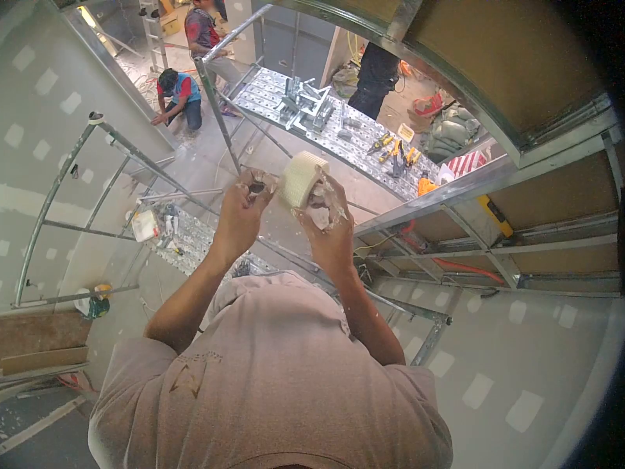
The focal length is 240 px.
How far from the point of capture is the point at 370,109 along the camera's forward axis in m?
1.99

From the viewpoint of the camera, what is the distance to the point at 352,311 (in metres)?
0.41

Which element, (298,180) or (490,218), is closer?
(298,180)

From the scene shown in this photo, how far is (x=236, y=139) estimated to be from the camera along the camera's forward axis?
2.20 meters

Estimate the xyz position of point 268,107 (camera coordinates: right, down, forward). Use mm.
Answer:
(-230, -745, 1247)

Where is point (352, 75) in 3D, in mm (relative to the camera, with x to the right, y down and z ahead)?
(531, -1774, 2267)

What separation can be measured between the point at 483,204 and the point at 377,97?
5.432ft

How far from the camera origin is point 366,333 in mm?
419

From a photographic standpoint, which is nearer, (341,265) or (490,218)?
(341,265)

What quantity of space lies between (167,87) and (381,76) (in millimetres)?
1851

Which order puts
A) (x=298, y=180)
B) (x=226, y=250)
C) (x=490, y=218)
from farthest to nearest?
(x=490, y=218), (x=298, y=180), (x=226, y=250)

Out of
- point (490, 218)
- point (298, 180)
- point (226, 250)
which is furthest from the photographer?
point (490, 218)

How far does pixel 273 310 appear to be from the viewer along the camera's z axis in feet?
1.26

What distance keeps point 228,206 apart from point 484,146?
233.9cm

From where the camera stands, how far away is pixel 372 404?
221 millimetres

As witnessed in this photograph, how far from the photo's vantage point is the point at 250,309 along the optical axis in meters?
0.38

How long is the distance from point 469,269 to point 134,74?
157.28 inches

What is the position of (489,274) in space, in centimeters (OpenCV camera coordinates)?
(92.9, 18.6, 98.0)

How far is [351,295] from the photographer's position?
1.301 feet

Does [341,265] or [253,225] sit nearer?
[253,225]

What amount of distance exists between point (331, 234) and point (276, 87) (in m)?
1.29

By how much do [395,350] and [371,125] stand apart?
1292 millimetres

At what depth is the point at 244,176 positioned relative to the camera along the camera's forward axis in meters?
0.35
